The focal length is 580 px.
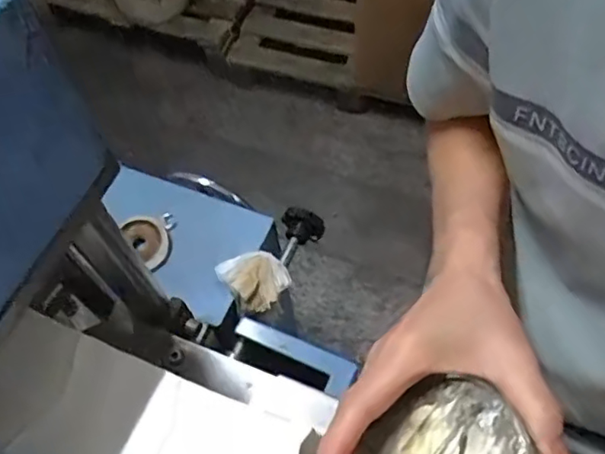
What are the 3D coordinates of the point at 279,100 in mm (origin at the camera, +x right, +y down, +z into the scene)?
(-70, -382, 1753)

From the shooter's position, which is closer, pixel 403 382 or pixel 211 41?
pixel 403 382

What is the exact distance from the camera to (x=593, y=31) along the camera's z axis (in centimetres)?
26.8

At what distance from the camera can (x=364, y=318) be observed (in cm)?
153.1

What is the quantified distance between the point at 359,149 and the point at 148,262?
1.171 metres

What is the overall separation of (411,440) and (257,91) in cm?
151.9

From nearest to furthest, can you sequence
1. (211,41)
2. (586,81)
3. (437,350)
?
(586,81) < (437,350) < (211,41)

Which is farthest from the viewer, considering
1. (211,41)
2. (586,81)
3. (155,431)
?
(211,41)

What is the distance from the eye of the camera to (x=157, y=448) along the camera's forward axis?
1.256ft

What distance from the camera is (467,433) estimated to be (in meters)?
0.295

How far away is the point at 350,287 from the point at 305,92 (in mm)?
640

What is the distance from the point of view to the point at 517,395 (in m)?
0.296

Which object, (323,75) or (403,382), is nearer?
(403,382)

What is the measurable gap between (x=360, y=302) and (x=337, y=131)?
56.6cm

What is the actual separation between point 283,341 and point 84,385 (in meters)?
0.314

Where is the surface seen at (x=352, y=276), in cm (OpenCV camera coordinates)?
(13.7, 13.5, 159.9)

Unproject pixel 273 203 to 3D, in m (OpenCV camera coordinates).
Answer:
(-0.081, -0.064, 1.616)

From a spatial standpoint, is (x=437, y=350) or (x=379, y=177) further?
(x=379, y=177)

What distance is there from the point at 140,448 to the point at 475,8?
34.0 centimetres

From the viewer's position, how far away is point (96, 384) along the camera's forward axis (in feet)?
1.340

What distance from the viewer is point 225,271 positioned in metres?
0.702

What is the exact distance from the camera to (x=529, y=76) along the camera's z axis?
0.309 m

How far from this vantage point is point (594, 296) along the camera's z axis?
1.239ft
